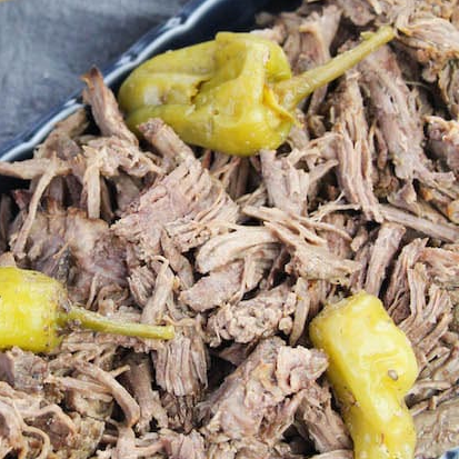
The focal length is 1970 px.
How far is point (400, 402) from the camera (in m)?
0.464
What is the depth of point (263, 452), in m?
0.462
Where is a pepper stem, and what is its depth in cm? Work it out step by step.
Position in the image: (329, 69)
Endpoints: (278, 99), (393, 30)
Span in the image = sqrt((393 - 278)^2 + (99 - 30)^2) = 134 px
Physical span ≈ 3.5 cm
Distance from the camera = focal length * physical span / span in the image = 1970 * 3.5 / 134 = 51.5 cm
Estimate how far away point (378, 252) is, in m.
0.492
